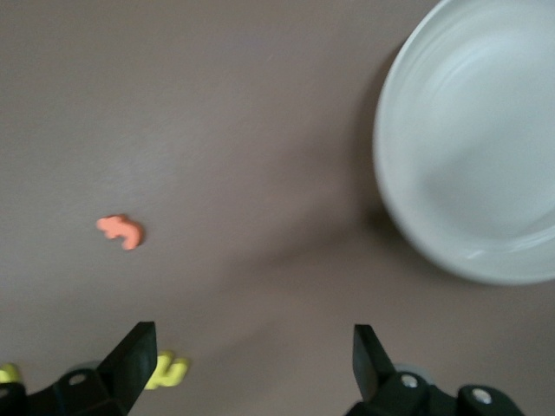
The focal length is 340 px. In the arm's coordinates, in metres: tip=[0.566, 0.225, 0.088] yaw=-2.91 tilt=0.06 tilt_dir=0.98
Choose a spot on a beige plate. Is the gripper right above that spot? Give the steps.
Beige plate: pixel (486, 147)
Going straight down, the gripper lands at: (269, 269)
Error right in the picture ≈ 0.152 m
Error up in the picture ≈ 0.088 m
Picture right, in the arm's axes = (cos(yaw), sin(yaw)) = (cos(-2.91), sin(-2.91)) = (-0.973, -0.230)
Picture up, in the arm's axes = (-sin(yaw), cos(yaw)) = (0.230, -0.973)
Move = error right × picture right + error up × picture up = 0.152 × (-0.973, -0.230) + 0.088 × (0.230, -0.973) = (-0.128, -0.121) m
Goal = tip + move = (0.566, 0.225) + (-0.128, -0.121) = (0.438, 0.104) m
Length of the move = √((-0.128)² + (-0.121)²) = 0.176 m
Lined up (within 0.02 m)? 0.176 ≥ 0.02, so no
